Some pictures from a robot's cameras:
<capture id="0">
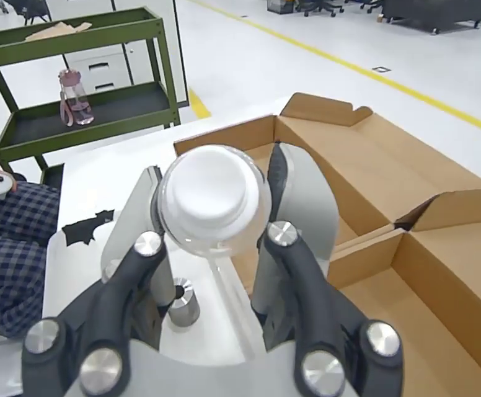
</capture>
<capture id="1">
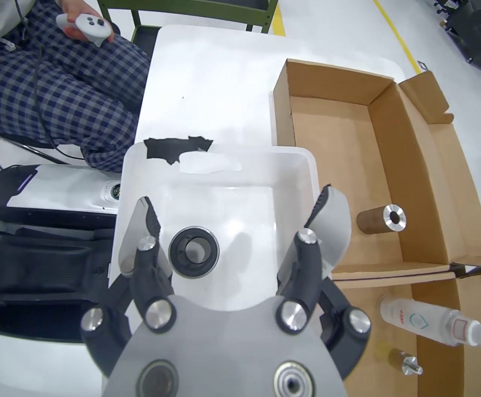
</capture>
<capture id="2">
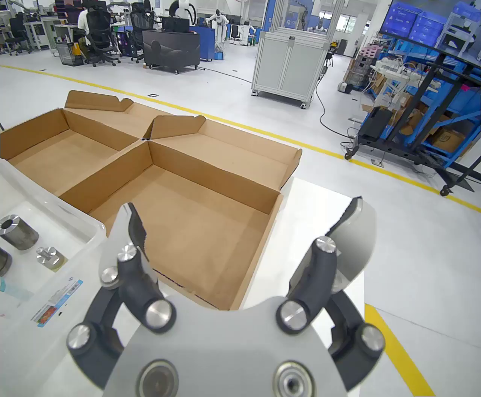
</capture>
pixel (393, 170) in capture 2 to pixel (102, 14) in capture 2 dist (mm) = 5597
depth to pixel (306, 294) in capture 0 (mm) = 76
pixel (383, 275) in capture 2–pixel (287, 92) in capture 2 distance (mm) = 2702
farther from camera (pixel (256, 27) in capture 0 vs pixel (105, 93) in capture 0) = pixel (256, 27) in capture 0
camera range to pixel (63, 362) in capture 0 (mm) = 67
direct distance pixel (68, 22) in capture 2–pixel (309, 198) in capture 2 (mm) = 5698
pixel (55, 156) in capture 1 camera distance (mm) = 552
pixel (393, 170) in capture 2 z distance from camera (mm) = 1749
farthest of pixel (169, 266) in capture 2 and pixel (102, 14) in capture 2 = pixel (102, 14) in capture 2
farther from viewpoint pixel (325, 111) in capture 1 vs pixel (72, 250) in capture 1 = pixel (72, 250) in capture 1
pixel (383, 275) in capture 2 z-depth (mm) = 957
